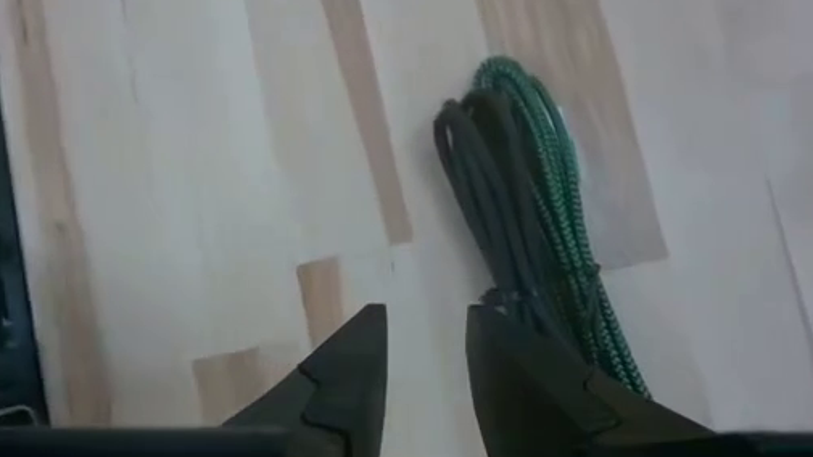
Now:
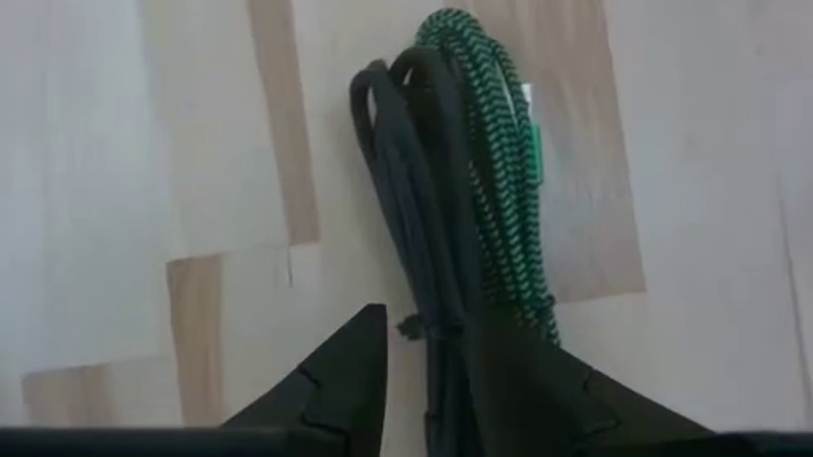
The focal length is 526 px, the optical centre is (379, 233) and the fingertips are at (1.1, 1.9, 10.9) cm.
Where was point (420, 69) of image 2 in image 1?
[483, 101]
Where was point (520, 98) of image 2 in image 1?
[558, 118]
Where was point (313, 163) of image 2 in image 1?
[401, 181]
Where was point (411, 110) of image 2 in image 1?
[482, 138]
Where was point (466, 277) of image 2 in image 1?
[532, 254]
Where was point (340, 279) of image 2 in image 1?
[431, 267]
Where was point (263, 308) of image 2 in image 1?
[373, 295]
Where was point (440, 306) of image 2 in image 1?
[515, 277]
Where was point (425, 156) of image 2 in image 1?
[496, 170]
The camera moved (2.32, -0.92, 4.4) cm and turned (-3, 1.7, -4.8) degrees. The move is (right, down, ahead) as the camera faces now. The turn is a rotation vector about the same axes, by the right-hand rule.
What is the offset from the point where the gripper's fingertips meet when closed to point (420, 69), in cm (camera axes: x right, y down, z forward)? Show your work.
Same point in image 1: (483, 101)
Lens distortion: small
With the camera's turn undone = (483, 101) rotated by (3, -1.7, 4.8) degrees = (480, 81)
Disparity in x = 480 − 420 = 60 px
Pixels from centre = 480 − 379 = 101 px
Depth = (focal length × move right − pixels from centre × move ahead) / disparity = (526 × 2.32 − 101 × 4.4) / 60 = (1220.32 − 444.4) / 60 = 775.92 / 60 = 12.9 cm
Right of the camera = (x − centre x) × depth / focal length = (420 − 379) × 12.9 / 526 = 1.0 cm
Down from the camera = (y − centre y) × depth / focal length = (69 − 233) × 12.9 / 526 = -4.0 cm
Offset = (right, down, depth) − fingertips = (1.0, -4.0, 12.9) − (1.1, 1.9, 10.9) = (-0.1, -5.9, 2.0) cm
Would the fingertips close on that exact spot? no
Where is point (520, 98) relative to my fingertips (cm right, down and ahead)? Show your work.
Same point in image 1: (558, 118)
Lens distortion: small
With the camera's turn undone = (558, 118) rotated by (3, -1.7, 4.8) degrees = (553, 105)
Disparity in x = 553 − 520 = 33 px
Pixels from centre = 553 − 379 = 174 px
Depth = (focal length × move right − pixels from centre × move ahead) / disparity = (526 × 2.32 − 174 × 4.4) / 33 = (1220.32 − 765.6) / 33 = 454.72 / 33 = 13.8 cm
Right of the camera = (x − centre x) × depth / focal length = (520 − 379) × 13.8 / 526 = 3.7 cm
Down from the camera = (y − centre y) × depth / focal length = (98 − 233) × 13.8 / 526 = -3.5 cm
Offset = (right, down, depth) − fingertips = (3.7, -3.5, 13.8) − (1.1, 1.9, 10.9) = (2.6, -5.4, 2.9) cm
Would the fingertips close on that exact spot? no
